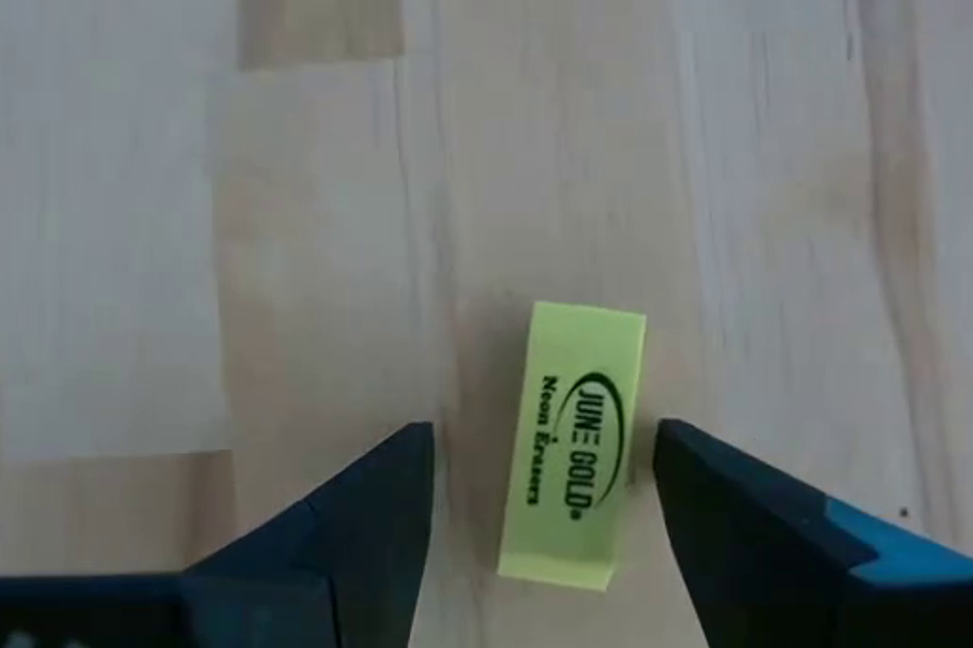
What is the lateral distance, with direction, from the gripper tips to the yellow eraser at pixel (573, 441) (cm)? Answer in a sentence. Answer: Seen from the wrist camera, the yellow eraser at pixel (573, 441) is offset from the fingertips by 0.2 cm right.
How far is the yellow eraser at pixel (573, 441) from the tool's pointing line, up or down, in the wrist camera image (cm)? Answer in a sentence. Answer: In the eye-in-hand camera, the up/down gap between the gripper's aim and the yellow eraser at pixel (573, 441) is 0.6 cm up.
